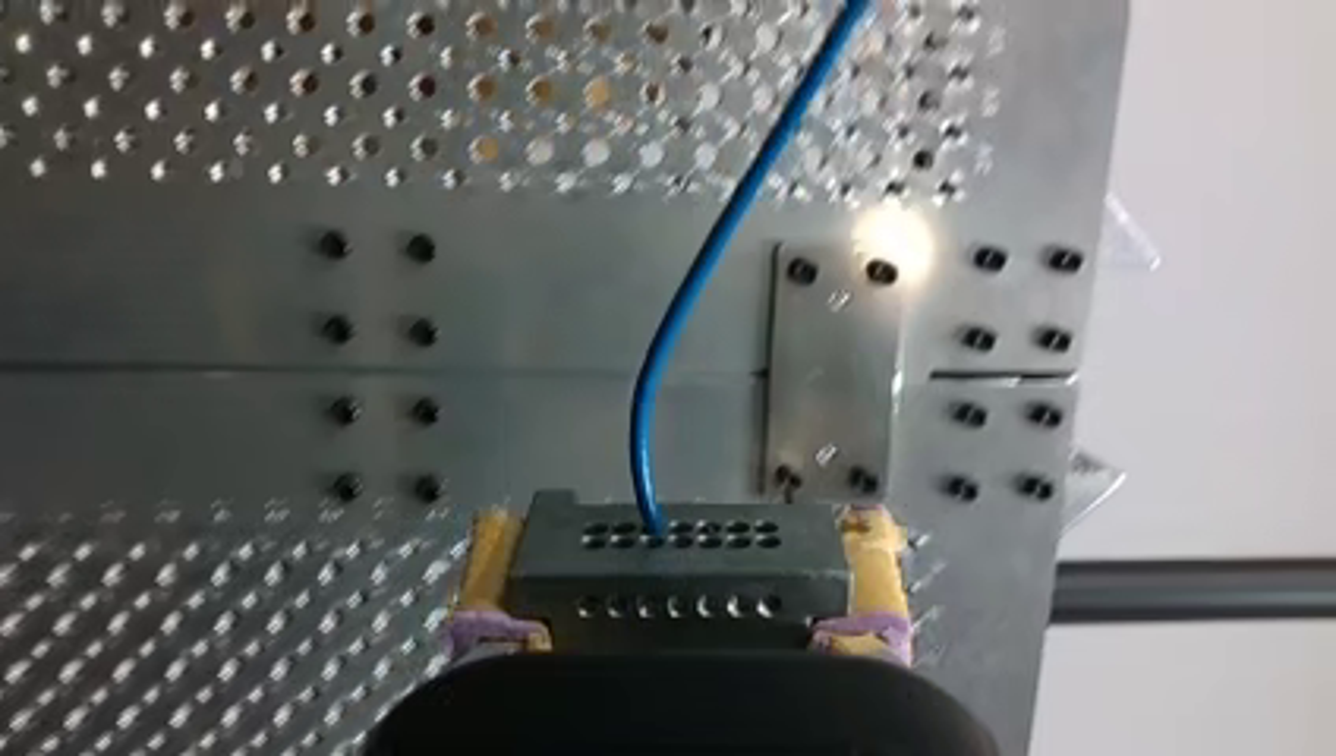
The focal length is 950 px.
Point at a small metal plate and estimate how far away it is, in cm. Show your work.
Pixel: (836, 291)
Edges: (768, 370), (894, 379)
Size in the image = sqrt((894 - 768)^2 + (379 - 370)^2) = 126 px
True size: about 5.0 cm
Depth = focal length * true size / size in the image = 950 * 5.0 / 126 = 37.7 cm
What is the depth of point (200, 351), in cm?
34.9
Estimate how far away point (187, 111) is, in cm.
33.0
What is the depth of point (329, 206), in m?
0.34
